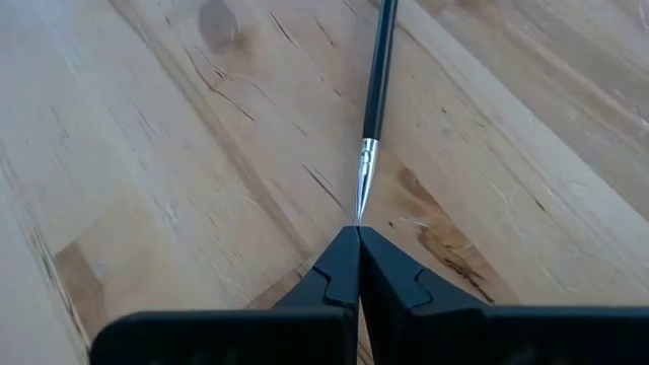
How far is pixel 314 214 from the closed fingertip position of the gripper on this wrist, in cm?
1.9

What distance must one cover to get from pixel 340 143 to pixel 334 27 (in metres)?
0.05

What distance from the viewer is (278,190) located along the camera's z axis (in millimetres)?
119

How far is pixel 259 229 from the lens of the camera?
118 millimetres

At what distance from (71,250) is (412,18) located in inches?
6.31

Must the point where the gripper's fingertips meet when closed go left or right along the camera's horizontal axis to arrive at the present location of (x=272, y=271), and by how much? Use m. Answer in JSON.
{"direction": "left", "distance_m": 0.031}

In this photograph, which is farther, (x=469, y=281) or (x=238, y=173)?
(x=238, y=173)

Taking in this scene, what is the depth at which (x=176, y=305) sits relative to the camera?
4.62 inches

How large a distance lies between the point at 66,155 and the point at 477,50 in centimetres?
17.0

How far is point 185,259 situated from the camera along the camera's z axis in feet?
0.39

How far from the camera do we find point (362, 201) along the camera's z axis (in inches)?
4.42

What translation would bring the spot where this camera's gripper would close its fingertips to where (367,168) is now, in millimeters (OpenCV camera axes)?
(2, -23, 6)

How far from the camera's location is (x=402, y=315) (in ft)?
0.20

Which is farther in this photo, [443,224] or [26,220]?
[26,220]

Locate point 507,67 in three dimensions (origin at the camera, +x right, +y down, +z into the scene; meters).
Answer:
(0.061, -0.040, 0.113)

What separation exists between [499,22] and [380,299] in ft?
0.35

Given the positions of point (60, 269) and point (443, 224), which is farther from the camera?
point (60, 269)

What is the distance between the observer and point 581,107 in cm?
10.7

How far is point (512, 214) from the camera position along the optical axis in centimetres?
10.4

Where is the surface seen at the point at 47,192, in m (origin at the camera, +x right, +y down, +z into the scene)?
(-0.119, 0.004, 0.136)

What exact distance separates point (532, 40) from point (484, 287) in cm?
8.6

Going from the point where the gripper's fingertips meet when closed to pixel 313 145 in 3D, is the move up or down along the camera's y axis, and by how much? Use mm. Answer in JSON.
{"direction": "up", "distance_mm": 32}

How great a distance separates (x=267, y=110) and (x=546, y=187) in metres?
0.10

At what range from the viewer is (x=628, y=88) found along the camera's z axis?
10.5 cm

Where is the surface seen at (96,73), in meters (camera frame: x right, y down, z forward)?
(-0.103, -0.048, 0.144)
